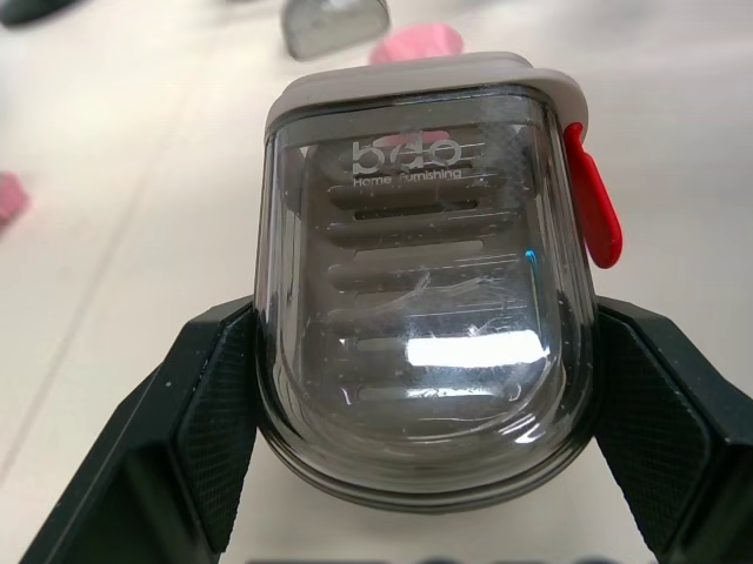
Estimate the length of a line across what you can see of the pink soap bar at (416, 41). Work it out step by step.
True size ≈ 4.4 cm
Edge pixels: (376, 46), (460, 37)
Apparent size = √((460 − 376)² + (46 − 37)²) = 84 px
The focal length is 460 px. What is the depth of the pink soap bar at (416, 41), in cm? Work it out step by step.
Distance = focal length × true size ÷ apparent size = 460 × 4.4 ÷ 84 = 24.1 cm
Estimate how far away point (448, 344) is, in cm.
8.3
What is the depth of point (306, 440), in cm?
7.8
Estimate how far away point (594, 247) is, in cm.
9.5
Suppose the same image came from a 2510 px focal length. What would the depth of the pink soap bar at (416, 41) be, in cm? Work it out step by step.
Distance = focal length × true size ÷ apparent size = 2510 × 4.4 ÷ 84 = 131.5 cm
